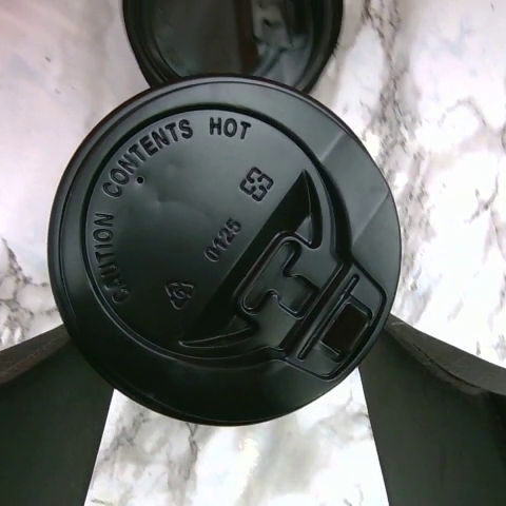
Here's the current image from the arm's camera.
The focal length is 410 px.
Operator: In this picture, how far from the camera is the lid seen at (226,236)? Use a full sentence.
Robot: The depth of the lid seen at (226,236) is 9.6 centimetres.
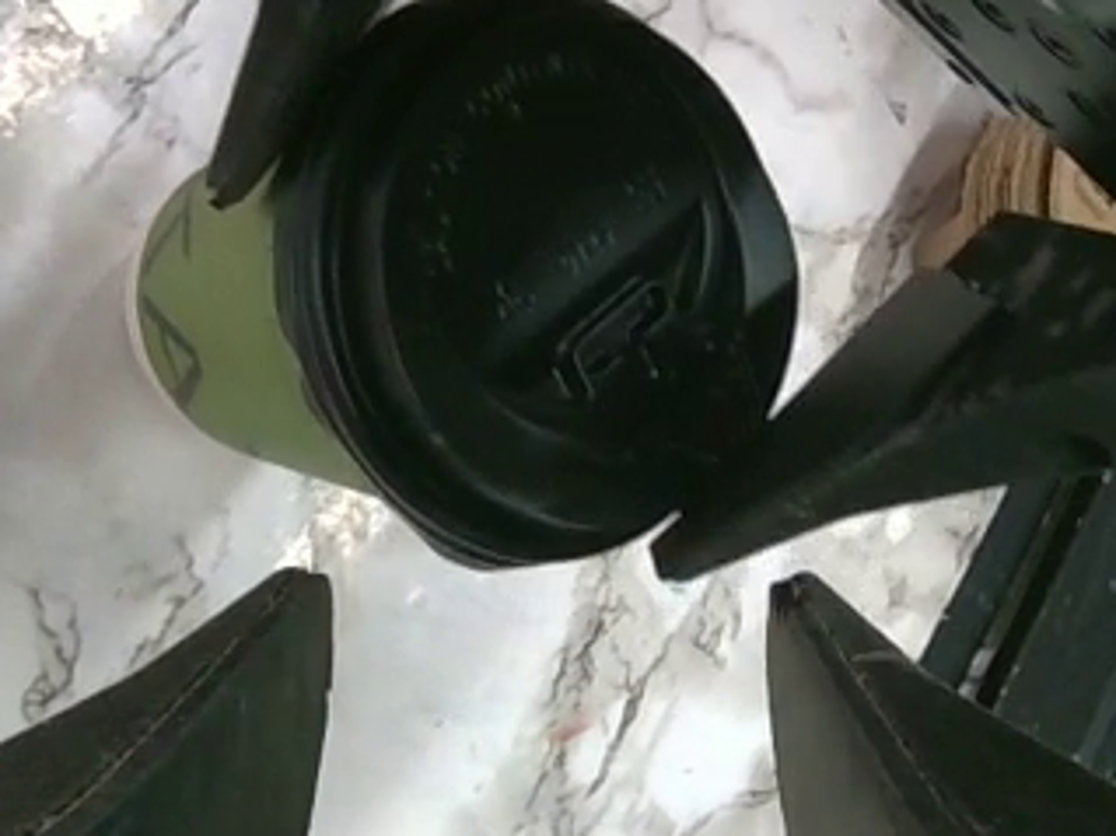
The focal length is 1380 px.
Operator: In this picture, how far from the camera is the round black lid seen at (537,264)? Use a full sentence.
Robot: The depth of the round black lid seen at (537,264) is 20.2 centimetres.
